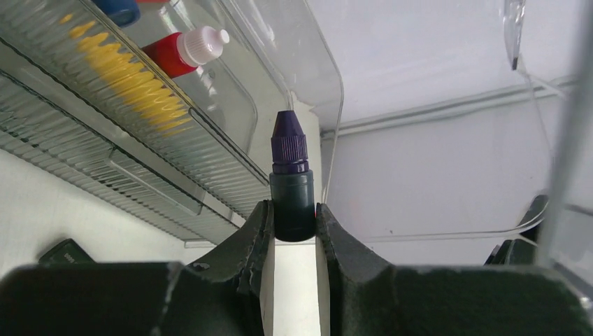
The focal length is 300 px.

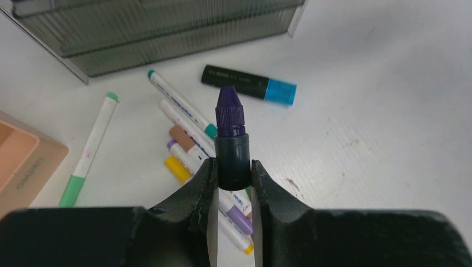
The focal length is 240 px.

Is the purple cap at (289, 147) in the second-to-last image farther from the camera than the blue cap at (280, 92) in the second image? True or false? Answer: False.
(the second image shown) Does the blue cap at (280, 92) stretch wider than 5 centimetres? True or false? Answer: False.
